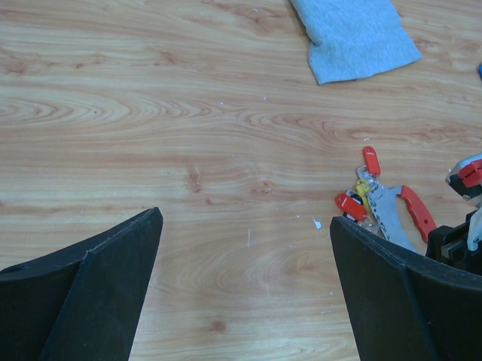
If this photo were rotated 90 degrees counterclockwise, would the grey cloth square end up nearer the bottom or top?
top
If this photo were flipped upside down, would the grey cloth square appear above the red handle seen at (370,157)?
no
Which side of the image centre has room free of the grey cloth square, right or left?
left
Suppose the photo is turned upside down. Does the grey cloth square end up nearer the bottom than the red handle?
yes
